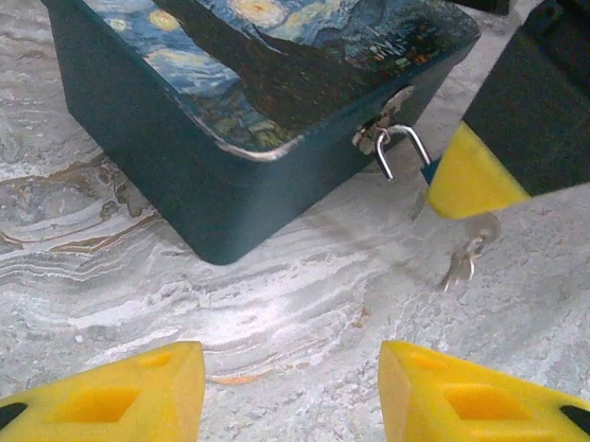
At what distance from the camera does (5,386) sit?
5.23 inches

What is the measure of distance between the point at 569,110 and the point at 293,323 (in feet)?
0.40

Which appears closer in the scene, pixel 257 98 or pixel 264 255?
pixel 257 98

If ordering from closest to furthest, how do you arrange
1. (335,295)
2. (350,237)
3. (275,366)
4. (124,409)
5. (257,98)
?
(124,409), (257,98), (275,366), (335,295), (350,237)

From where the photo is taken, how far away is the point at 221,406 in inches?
5.87

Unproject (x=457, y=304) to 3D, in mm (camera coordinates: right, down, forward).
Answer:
(79, 41, 206)

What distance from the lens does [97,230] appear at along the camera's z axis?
0.563 feet

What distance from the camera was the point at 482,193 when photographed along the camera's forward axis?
0.479 feet

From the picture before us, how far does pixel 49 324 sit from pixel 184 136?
85 mm

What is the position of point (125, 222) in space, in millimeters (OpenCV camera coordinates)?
(-74, 0, 178)

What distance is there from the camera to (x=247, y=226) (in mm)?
158

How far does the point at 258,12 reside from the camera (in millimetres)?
157

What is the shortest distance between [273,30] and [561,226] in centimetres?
21.9

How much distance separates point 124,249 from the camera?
6.72 inches

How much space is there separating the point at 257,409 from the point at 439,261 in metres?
0.12

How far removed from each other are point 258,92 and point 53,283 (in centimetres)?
10.6

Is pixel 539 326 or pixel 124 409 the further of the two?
pixel 539 326

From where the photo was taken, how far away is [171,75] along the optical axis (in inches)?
5.06

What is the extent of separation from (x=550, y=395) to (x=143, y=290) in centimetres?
13.9

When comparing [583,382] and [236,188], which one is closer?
[236,188]

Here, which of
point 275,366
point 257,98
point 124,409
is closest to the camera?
point 124,409

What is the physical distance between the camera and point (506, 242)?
9.48 inches

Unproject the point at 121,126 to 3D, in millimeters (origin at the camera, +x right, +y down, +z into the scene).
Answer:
(-70, -38, 162)
